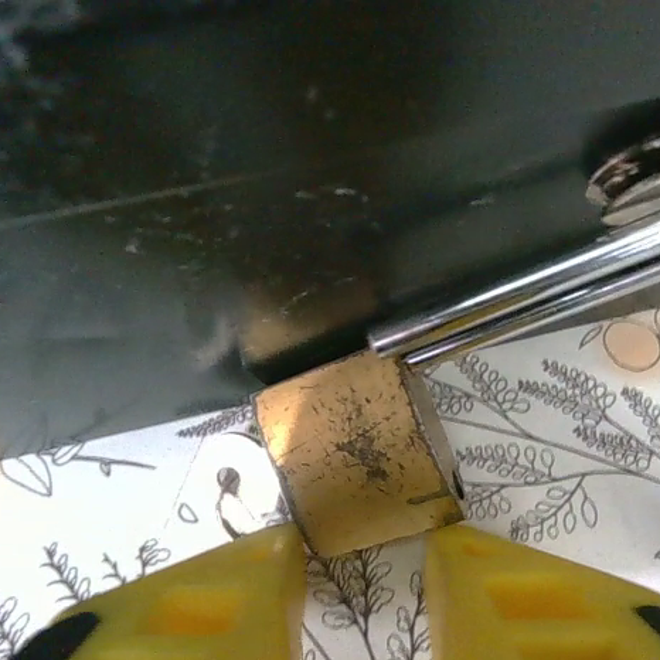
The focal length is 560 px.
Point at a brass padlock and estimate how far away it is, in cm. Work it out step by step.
Position in the image: (354, 453)
Edges: (326, 364), (393, 539)
Apparent span = sqrt((393 - 326)^2 + (539 - 364)^2) = 187 px
True span ≈ 2.9 cm
Depth = focal length * true span / apparent span = 560 * 2.9 / 187 = 8.7 cm
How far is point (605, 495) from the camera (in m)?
0.10
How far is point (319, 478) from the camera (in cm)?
8.4
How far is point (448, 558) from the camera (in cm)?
7.6
